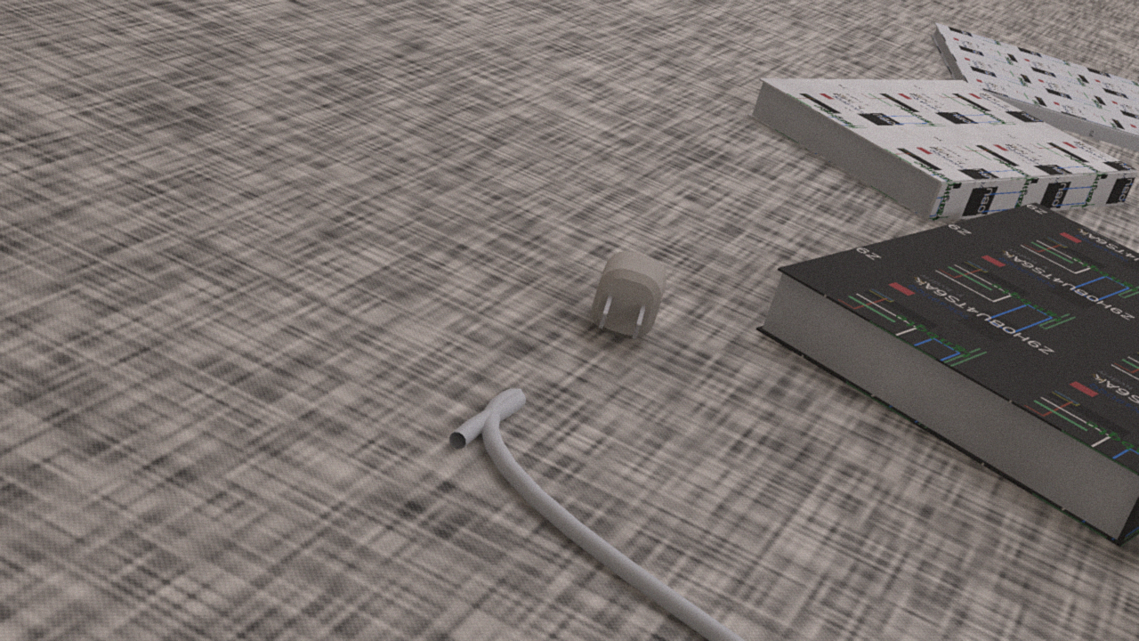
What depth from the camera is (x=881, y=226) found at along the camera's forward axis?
82.2cm

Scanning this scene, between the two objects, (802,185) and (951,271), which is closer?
(951,271)

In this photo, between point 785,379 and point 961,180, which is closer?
point 785,379

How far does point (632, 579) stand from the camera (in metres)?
0.472

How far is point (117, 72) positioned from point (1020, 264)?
0.406m

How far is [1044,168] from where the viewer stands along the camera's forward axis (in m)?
0.916

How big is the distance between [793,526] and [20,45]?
0.408 metres

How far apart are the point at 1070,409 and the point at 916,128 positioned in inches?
13.45

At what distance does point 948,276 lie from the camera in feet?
2.290

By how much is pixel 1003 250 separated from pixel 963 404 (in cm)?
15.8

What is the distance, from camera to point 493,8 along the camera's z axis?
0.985 m

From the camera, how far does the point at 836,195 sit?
33.32 inches

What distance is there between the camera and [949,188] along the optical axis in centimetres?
84.5

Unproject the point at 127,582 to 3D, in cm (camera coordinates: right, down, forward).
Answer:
(-11.0, 6.5, 41.4)

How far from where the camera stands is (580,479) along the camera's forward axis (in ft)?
1.709

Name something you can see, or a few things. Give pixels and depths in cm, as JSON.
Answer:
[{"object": "plug", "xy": [628, 295], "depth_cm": 61.3}]

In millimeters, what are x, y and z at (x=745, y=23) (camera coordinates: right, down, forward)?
(119, -201, 1126)

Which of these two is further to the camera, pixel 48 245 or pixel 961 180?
pixel 961 180
